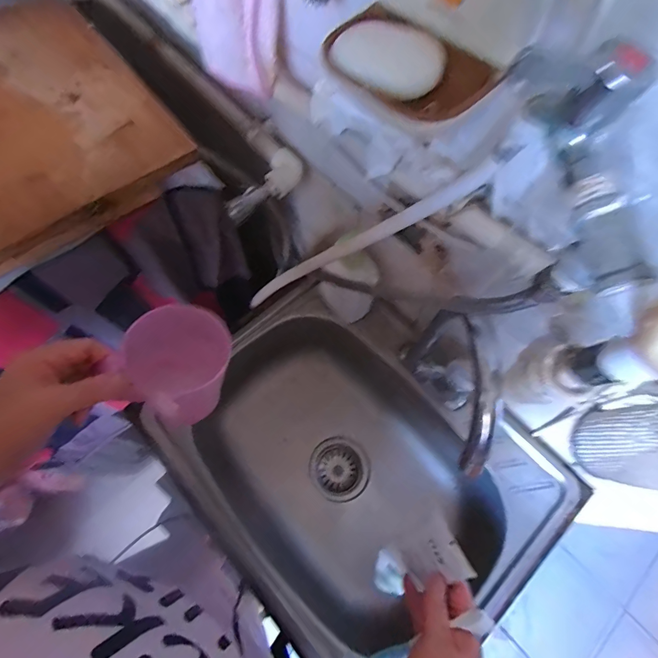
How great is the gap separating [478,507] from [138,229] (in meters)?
0.614

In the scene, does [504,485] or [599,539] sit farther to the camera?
[599,539]

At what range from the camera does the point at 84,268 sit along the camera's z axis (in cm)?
45.8

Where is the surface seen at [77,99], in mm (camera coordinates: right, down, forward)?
(-290, -265, 434)

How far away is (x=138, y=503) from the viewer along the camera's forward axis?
1.128 meters

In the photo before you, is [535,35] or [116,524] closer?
[535,35]

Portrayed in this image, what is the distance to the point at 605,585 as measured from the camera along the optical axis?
1061mm

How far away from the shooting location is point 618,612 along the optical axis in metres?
1.027

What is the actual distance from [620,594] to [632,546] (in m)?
0.133

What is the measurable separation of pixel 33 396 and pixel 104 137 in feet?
1.027

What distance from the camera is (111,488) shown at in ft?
3.551

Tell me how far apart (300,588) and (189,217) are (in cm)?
62.8

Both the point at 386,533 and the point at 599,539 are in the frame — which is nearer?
the point at 386,533

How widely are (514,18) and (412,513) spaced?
641 mm

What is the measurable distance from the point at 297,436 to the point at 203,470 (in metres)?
0.201

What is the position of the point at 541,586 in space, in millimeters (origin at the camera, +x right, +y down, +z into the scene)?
(620, 750, 1096)

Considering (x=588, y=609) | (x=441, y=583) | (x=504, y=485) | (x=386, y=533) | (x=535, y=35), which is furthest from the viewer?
(x=588, y=609)

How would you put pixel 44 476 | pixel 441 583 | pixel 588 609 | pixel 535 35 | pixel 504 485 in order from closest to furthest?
pixel 535 35, pixel 441 583, pixel 504 485, pixel 44 476, pixel 588 609

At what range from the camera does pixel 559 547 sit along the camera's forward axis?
3.647ft

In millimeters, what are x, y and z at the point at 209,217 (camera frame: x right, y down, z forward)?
(-170, -159, 536)

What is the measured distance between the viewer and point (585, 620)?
1036 millimetres

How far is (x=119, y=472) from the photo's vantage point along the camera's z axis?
108.8 cm

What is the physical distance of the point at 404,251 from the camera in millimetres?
529
